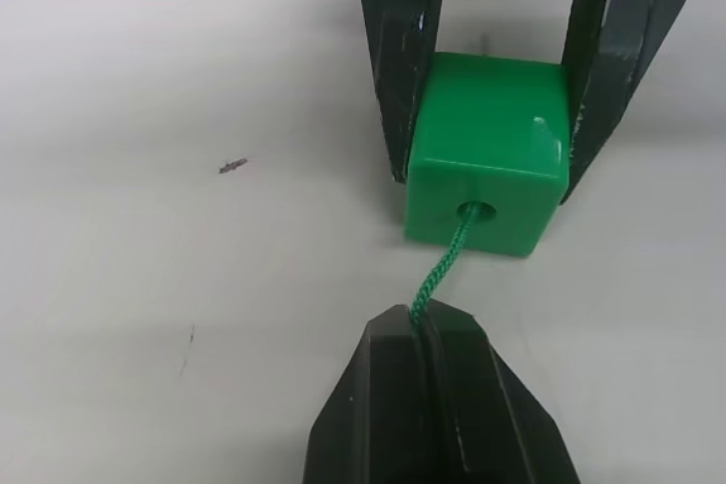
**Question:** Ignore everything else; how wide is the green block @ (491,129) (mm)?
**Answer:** about 27 mm

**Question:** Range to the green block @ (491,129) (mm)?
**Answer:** about 89 mm

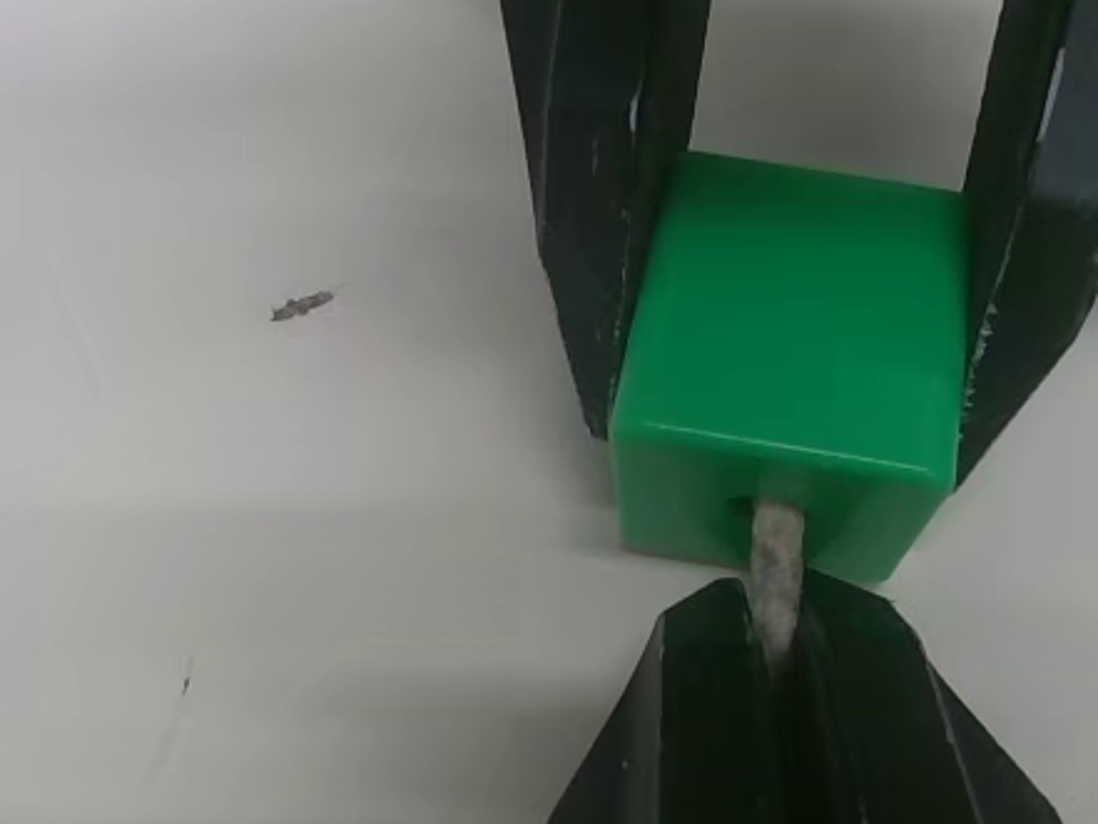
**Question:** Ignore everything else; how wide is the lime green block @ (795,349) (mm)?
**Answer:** about 28 mm

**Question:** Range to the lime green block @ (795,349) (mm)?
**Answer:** about 82 mm

